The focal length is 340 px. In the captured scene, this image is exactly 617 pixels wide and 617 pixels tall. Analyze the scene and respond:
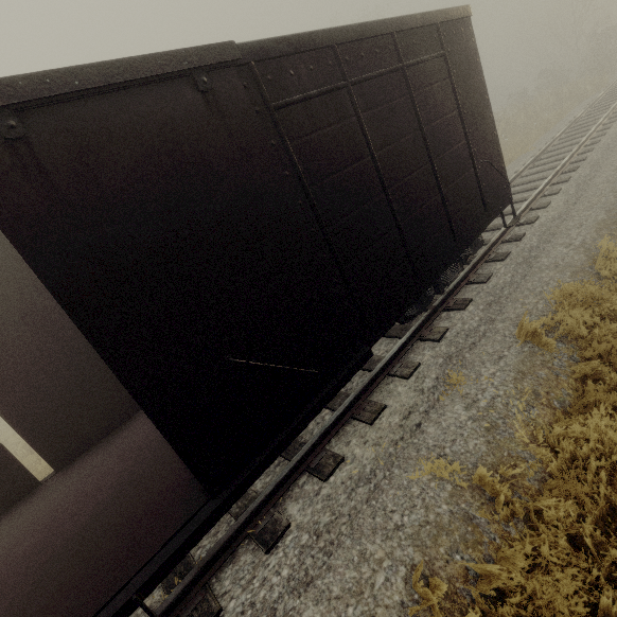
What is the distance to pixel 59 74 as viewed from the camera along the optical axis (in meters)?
2.36

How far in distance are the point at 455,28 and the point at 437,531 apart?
7.63m

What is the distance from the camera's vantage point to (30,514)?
440 centimetres

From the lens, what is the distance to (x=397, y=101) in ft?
16.1

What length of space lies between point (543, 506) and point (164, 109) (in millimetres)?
5199

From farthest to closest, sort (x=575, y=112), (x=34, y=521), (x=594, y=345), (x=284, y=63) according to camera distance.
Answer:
(x=575, y=112) > (x=594, y=345) > (x=34, y=521) > (x=284, y=63)

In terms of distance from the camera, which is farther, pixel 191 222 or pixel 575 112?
pixel 575 112

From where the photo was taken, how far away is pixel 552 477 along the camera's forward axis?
3.76 metres

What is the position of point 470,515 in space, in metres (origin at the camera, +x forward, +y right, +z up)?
(3.52, 1.69, -2.17)

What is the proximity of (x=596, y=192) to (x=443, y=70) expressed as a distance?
647cm

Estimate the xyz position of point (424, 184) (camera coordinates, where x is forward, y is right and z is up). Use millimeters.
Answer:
(5313, 1817, 1928)

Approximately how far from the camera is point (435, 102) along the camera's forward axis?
5501 mm

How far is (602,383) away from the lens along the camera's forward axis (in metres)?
4.34

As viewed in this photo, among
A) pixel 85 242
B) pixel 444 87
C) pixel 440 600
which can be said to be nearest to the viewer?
pixel 85 242

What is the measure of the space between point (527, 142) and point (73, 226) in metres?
23.7

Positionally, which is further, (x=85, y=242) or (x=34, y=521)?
(x=34, y=521)

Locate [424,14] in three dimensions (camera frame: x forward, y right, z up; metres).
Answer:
(5.24, 1.78, 4.51)

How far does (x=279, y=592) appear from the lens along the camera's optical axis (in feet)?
11.5

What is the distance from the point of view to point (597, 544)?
3.08 m

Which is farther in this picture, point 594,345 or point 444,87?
point 444,87

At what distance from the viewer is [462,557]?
10.7 feet

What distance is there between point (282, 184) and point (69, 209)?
6.44 feet
